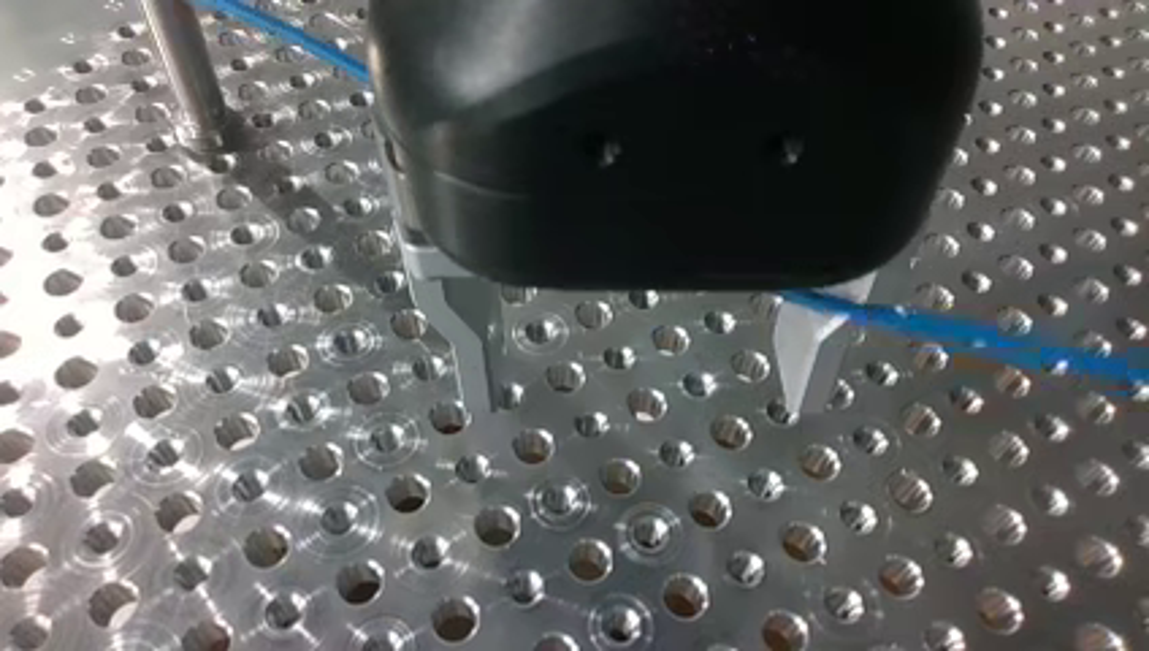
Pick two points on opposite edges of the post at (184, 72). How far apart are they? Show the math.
Real span ≈ 1.1 cm
Edge pixels: (170, 77), (211, 65)
Span in pixels = √((211 − 170)² + (77 − 65)²) = 43 px
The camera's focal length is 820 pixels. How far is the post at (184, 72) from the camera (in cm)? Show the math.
Distance = focal length × real span / span in pixels = 820 × 1.1 / 43 = 21.0 cm
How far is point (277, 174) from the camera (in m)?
0.225
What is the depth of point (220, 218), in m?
0.214
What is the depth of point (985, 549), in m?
0.174
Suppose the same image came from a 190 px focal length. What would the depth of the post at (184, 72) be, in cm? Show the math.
Distance = focal length × real span / span in pixels = 190 × 1.1 / 43 = 4.9 cm
